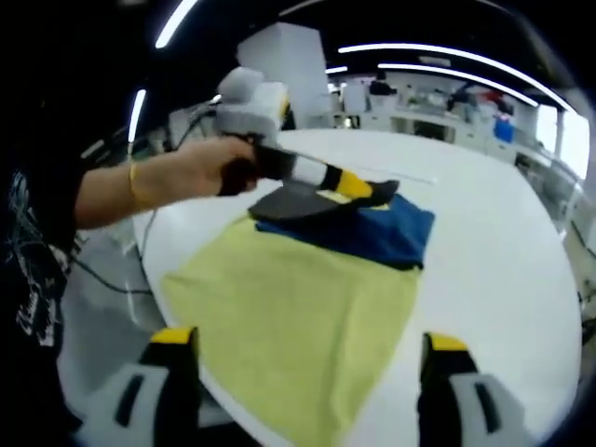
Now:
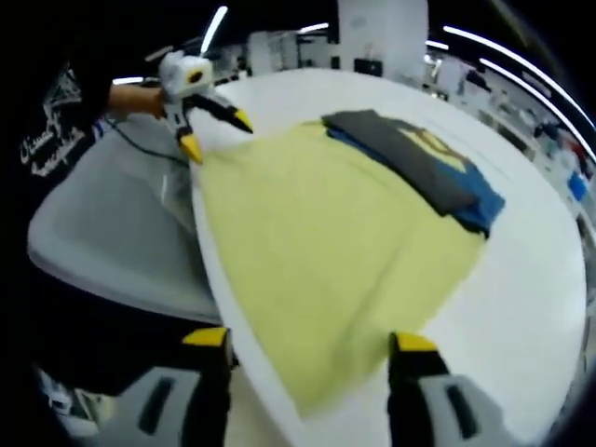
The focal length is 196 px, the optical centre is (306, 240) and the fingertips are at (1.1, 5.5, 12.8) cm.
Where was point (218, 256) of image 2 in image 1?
[203, 365]
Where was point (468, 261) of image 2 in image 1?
[409, 300]
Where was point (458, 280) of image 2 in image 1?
[403, 321]
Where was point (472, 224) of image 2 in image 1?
[405, 263]
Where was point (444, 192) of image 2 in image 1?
[372, 245]
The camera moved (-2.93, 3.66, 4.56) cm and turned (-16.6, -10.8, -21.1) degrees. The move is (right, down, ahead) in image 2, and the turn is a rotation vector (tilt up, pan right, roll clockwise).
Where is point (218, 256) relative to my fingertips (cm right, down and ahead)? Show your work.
In image 1: (203, 365)
Lens distortion: too large to triangulate
Depth ≈ 17.0 cm
Right of the camera ≈ -8.2 cm
Down from the camera ≈ 1.5 cm
Offset = (right, down, depth) - fingertips = (-8.2, 1.5, 17.0) - (1.1, 5.5, 12.8) = (-9.3, -4.0, 4.2) cm
Between the fingers? no
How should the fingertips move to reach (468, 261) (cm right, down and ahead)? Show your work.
In image 1: (409, 300)
Lens distortion: too large to triangulate
Depth ≈ 14.8 cm
Right of the camera ≈ 16.6 cm
Down from the camera ≈ 2.1 cm
Offset = (right, down, depth) - fingertips = (16.6, 2.1, 14.8) - (1.1, 5.5, 12.8) = (15.5, -3.4, 2.0) cm
Between the fingers? no
